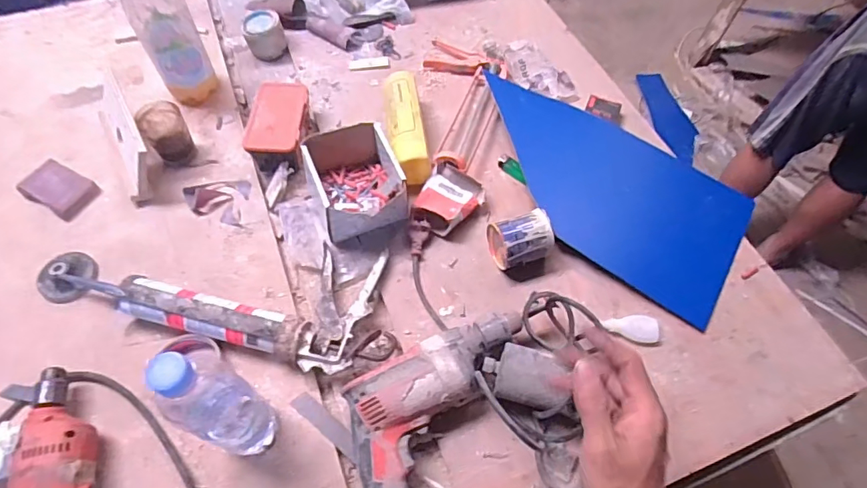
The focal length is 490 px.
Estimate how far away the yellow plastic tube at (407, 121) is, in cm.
79.5
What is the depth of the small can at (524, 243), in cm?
69.5
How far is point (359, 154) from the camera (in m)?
0.676
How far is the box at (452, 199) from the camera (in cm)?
74.4
